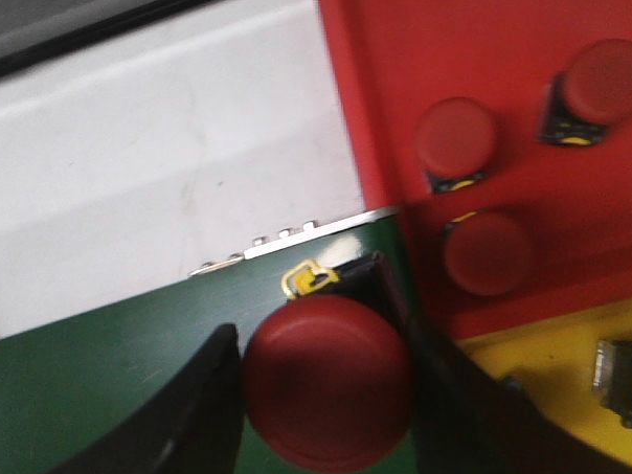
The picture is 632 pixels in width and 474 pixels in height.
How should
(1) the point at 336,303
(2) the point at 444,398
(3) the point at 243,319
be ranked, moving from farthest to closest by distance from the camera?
1. (3) the point at 243,319
2. (1) the point at 336,303
3. (2) the point at 444,398

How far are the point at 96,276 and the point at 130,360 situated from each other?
0.105 metres

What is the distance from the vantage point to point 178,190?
1.136ft

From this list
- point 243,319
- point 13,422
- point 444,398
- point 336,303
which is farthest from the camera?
point 13,422

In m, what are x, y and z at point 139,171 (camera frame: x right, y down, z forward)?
(-0.120, -0.045, 0.352)

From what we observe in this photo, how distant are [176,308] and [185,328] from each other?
0.011m

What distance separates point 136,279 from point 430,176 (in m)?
0.206

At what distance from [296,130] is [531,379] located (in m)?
0.207

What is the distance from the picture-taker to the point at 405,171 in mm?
314

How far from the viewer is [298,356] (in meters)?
0.106

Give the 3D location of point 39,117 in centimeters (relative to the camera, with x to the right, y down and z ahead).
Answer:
(-19.6, -8.4, 36.6)

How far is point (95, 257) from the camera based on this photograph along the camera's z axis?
1.166 ft

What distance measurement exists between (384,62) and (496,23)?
0.229 feet

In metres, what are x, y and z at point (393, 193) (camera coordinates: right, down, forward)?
(0.046, -0.026, 0.302)

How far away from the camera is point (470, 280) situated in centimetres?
23.4

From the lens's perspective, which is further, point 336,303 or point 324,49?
point 324,49

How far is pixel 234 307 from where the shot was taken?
263 mm

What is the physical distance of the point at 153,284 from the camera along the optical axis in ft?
1.140

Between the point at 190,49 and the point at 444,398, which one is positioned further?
the point at 190,49

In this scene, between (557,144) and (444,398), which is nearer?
(444,398)

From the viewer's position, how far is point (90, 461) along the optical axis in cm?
6.7

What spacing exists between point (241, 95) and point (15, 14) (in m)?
0.134

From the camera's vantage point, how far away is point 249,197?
337mm
